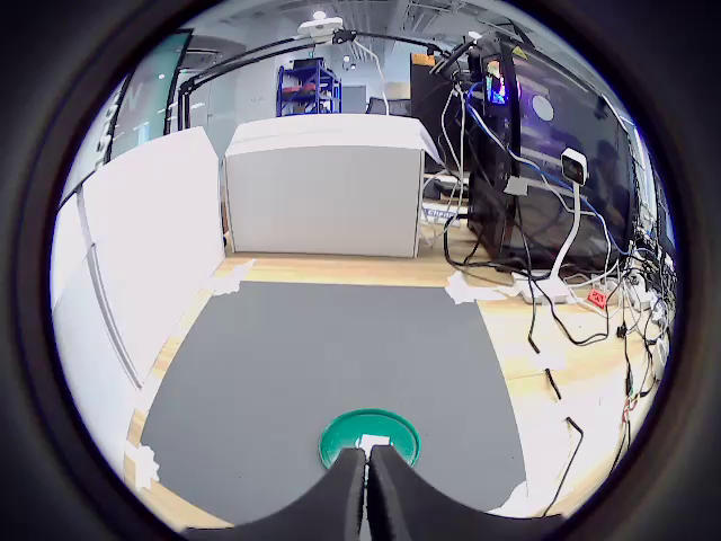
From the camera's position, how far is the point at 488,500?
6.54 inches

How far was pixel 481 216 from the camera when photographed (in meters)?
0.578

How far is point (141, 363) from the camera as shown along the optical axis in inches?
10.51

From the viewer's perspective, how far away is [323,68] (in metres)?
3.328

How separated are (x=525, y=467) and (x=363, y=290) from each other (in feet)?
1.146

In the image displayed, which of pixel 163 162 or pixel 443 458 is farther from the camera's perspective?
pixel 163 162

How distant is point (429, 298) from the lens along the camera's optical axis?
44.4 cm

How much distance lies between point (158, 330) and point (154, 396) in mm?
102

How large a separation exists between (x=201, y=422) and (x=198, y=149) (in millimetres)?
406

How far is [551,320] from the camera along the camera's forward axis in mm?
385

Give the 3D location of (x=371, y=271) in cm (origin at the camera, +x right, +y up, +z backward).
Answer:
(1.1, 1.3, -51.1)

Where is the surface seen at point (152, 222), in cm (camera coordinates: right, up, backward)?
(-26.9, 7.3, -30.2)

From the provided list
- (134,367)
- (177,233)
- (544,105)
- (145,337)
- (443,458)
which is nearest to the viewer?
(443,458)

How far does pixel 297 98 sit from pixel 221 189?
4070 millimetres

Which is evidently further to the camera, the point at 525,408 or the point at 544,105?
the point at 544,105

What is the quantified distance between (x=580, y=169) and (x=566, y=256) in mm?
246

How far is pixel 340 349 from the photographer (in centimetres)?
35.2

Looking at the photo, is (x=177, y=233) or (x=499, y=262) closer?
(x=177, y=233)

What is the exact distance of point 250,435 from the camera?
0.786 feet

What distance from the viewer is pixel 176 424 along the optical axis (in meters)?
0.227

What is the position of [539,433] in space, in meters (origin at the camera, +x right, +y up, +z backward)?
(0.176, -0.155, -0.223)

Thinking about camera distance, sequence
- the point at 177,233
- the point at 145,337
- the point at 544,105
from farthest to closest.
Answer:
the point at 544,105 > the point at 177,233 > the point at 145,337

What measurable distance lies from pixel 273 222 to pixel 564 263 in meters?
0.578
